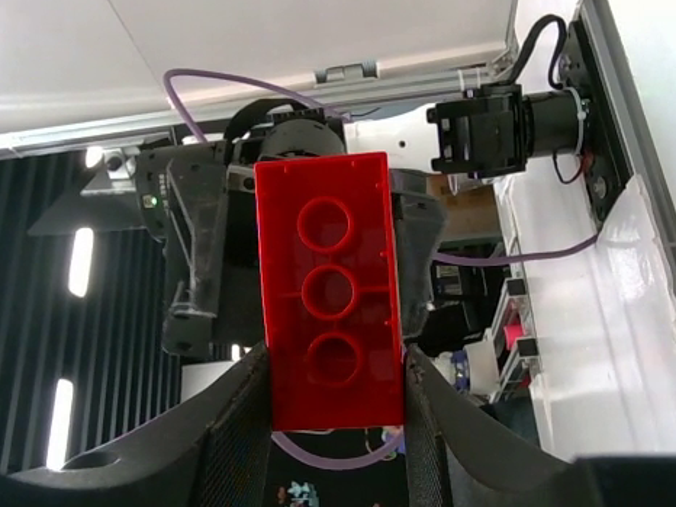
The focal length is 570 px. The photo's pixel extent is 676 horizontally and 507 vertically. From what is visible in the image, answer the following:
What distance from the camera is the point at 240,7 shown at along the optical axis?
821 mm

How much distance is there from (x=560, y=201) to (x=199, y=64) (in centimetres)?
58.0

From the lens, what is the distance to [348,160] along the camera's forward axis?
13.2 cm

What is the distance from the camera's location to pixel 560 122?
53.4 cm

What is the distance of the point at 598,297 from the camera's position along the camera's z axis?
0.585 metres

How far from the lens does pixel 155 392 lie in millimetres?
4340

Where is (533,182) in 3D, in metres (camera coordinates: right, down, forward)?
(0.287, -0.104, 0.829)

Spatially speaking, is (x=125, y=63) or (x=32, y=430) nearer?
(x=125, y=63)

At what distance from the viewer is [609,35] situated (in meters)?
0.502

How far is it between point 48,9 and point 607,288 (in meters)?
0.791

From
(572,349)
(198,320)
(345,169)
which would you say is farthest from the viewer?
(572,349)

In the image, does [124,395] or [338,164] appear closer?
[338,164]

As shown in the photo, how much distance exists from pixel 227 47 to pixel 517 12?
17.00 inches

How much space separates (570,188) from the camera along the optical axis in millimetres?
641

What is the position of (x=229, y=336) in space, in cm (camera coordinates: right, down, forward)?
(-5.2, 4.0, 27.4)

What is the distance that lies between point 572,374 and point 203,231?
63.8 cm

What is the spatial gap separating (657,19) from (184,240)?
0.376m

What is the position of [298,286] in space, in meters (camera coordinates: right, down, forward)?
(-0.009, 0.008, 0.133)

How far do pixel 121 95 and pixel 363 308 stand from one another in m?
0.933

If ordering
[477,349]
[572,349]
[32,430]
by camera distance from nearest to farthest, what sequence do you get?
[572,349]
[477,349]
[32,430]

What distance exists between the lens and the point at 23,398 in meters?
3.165

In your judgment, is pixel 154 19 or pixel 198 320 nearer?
pixel 198 320

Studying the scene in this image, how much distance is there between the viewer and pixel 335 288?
0.132 metres
